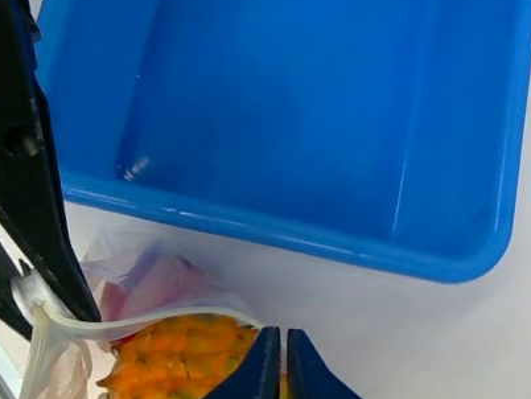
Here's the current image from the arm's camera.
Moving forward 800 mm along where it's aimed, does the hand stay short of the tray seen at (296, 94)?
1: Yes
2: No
2
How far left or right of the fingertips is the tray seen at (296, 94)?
right: 10 mm
